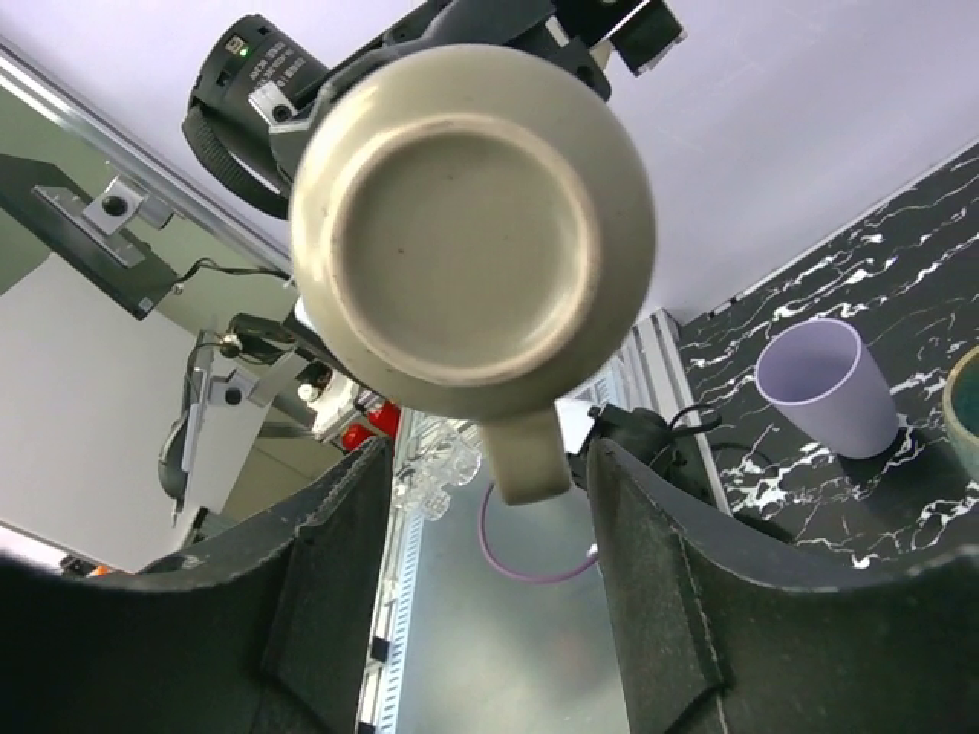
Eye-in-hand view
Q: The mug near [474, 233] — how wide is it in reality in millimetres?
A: 55 millimeters
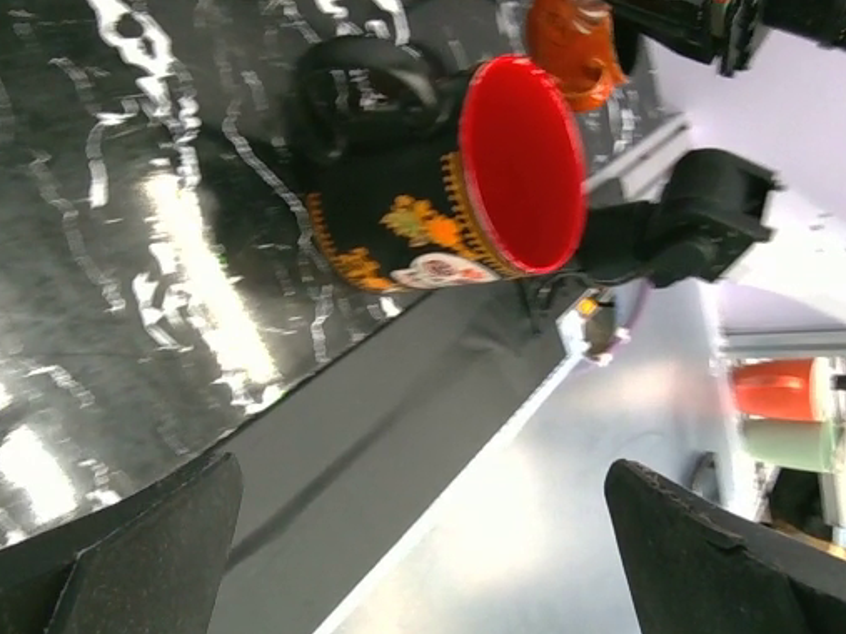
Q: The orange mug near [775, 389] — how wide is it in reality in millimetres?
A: 77 millimeters
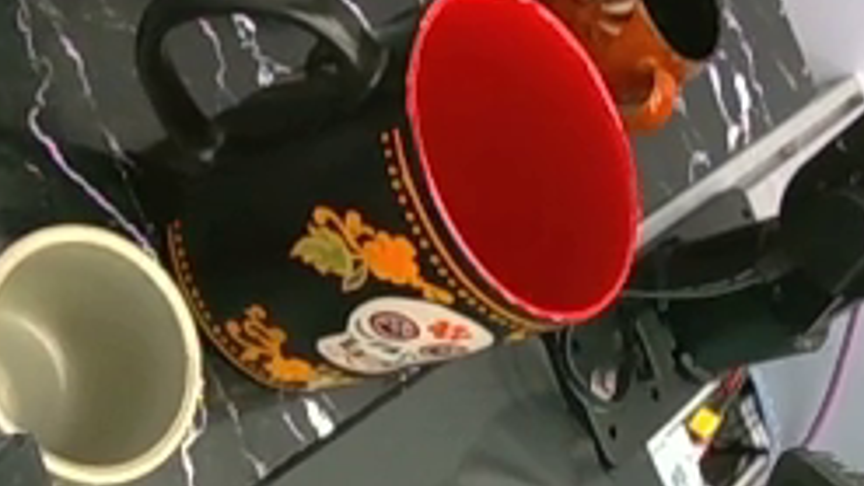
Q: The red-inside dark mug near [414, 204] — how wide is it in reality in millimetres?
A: 102 millimeters
